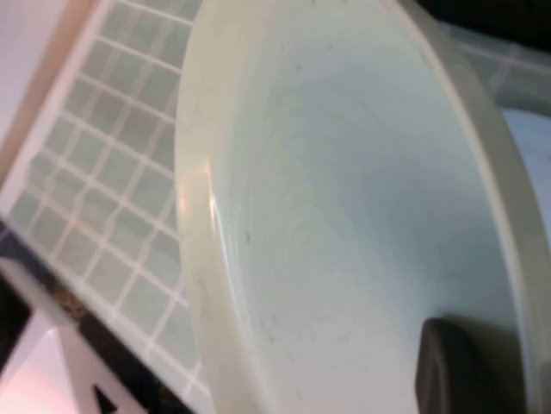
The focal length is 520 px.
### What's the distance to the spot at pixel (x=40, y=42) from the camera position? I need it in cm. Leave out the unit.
55.2

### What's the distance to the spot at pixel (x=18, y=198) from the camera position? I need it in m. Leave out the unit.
0.538

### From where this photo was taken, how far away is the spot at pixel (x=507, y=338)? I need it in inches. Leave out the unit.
4.2

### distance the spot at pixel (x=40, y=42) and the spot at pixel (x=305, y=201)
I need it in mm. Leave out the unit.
476

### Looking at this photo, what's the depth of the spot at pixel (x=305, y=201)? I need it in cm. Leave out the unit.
18.9

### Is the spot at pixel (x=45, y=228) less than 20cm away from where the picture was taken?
no

